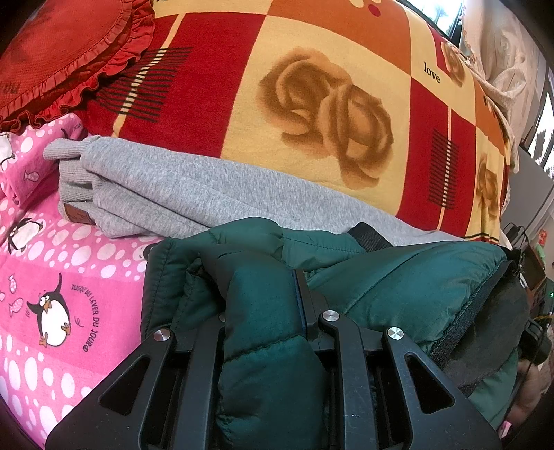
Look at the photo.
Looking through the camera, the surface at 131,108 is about 18 centimeters away.
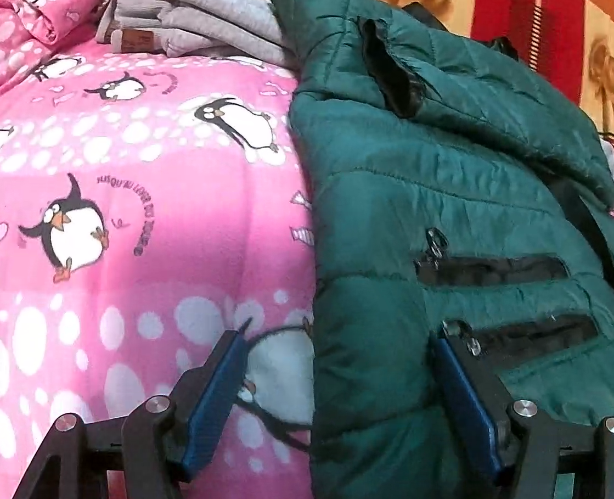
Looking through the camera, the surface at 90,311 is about 10 centimeters away.
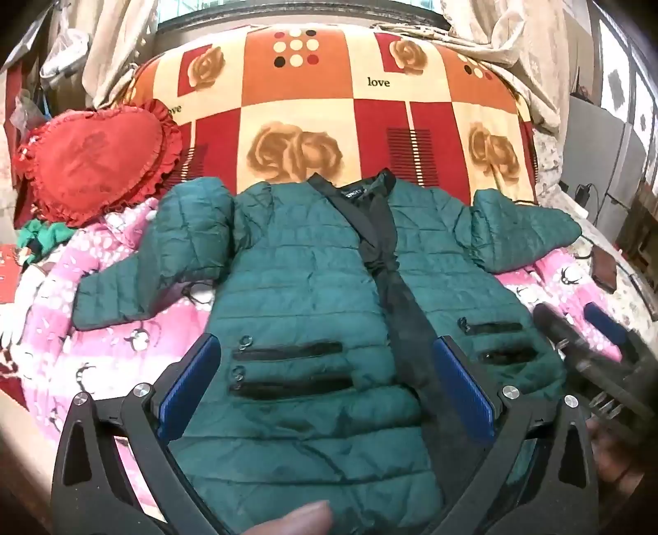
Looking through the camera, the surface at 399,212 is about 46 centimeters away.
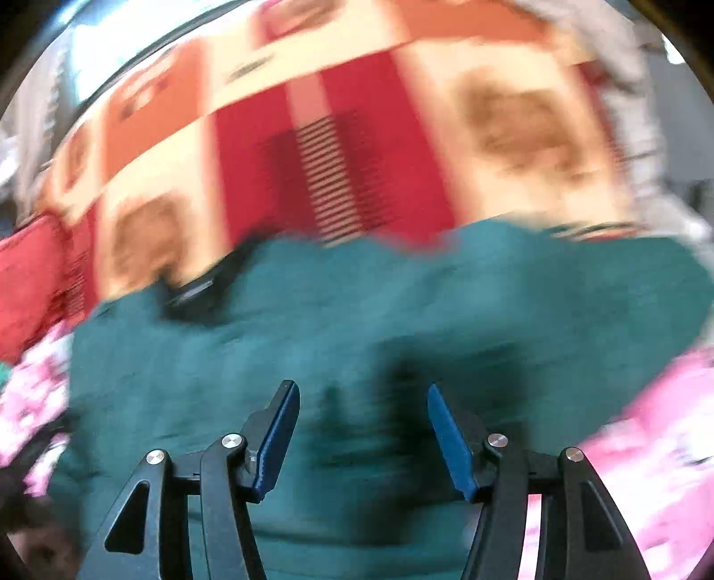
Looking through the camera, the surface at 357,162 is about 26 centimeters away.
